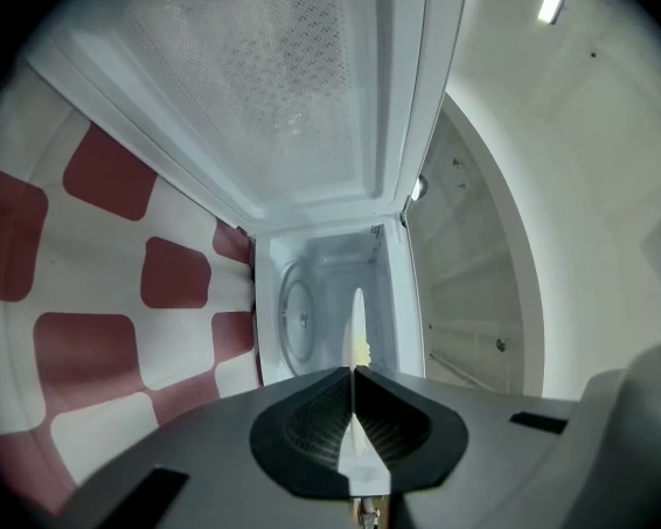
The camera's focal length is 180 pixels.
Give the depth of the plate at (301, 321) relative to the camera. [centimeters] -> 34.9 cm
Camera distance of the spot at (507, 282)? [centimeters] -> 185.7 cm
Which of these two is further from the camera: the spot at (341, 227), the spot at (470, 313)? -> the spot at (470, 313)
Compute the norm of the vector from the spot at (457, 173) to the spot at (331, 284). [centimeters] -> 359.3 cm
